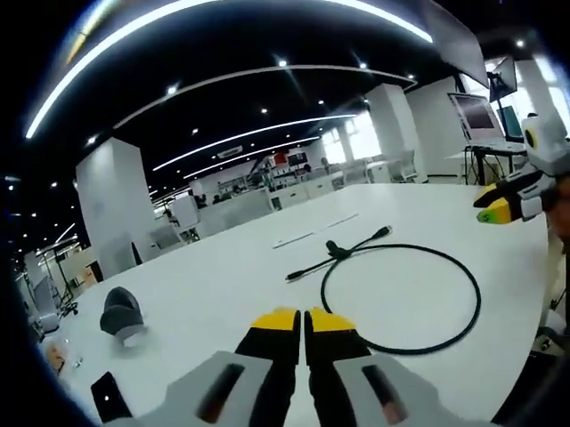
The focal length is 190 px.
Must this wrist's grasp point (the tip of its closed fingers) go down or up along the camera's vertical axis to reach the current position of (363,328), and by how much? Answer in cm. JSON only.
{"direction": "down", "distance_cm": 7.3}

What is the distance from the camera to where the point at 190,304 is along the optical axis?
12.60 inches

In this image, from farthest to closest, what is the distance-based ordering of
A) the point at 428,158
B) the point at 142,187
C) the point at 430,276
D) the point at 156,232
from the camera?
1. the point at 428,158
2. the point at 142,187
3. the point at 156,232
4. the point at 430,276

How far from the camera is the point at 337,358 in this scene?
2.23 inches

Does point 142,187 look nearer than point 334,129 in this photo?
Yes

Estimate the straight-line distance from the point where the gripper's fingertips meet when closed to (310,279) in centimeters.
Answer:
20.1

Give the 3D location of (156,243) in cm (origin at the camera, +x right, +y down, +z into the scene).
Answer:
(-185.3, 30.9, 191.8)

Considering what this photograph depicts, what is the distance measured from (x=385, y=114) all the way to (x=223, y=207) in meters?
4.160

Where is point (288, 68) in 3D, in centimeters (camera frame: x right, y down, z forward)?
(-16.2, -227.4, 216.4)

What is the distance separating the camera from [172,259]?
0.745m

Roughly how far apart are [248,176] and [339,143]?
299.4 centimetres

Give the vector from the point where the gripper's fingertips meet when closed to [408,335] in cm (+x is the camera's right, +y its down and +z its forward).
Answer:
(11.6, 7.0, 1.8)

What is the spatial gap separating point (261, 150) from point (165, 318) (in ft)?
17.190

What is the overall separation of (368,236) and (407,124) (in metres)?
4.379

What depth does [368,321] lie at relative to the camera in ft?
0.610

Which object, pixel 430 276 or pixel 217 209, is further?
pixel 217 209

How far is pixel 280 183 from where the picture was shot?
4966 mm

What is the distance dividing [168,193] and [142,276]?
516.5 centimetres

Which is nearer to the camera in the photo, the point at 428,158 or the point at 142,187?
the point at 142,187

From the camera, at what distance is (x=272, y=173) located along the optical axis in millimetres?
4923

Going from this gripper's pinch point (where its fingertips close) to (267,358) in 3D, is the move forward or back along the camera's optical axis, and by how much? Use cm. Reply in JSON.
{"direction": "back", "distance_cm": 6.7}

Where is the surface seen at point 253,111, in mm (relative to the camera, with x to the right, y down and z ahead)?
(-1053, -2503, 3758)

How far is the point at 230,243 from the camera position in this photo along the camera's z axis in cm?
71.4

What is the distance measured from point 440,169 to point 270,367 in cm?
547.4

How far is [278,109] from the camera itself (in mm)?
4053

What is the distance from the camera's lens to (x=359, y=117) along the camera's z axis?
16.772ft

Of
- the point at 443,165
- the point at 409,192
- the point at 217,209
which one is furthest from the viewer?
the point at 443,165
